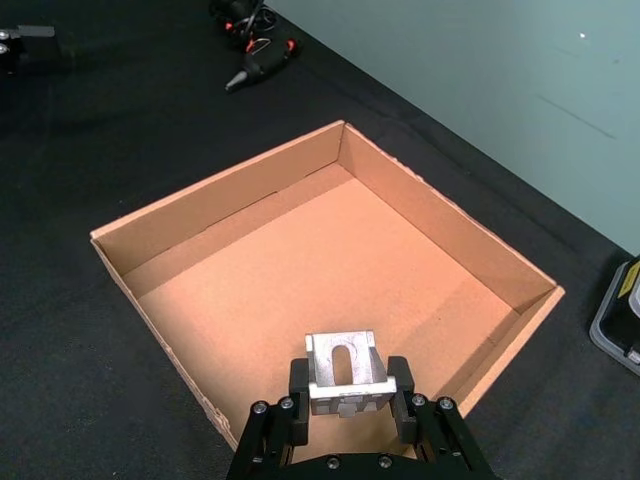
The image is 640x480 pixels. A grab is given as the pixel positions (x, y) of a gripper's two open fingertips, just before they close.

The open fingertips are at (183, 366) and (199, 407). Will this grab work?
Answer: No

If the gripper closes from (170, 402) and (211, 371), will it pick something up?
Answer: Yes

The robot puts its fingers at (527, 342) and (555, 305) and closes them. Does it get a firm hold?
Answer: No

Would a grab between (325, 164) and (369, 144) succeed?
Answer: No

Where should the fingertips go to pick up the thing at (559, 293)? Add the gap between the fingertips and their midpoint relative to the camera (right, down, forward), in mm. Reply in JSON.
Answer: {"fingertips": [[479, 328], [529, 367]], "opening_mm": 35, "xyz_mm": [114, 66, 242]}

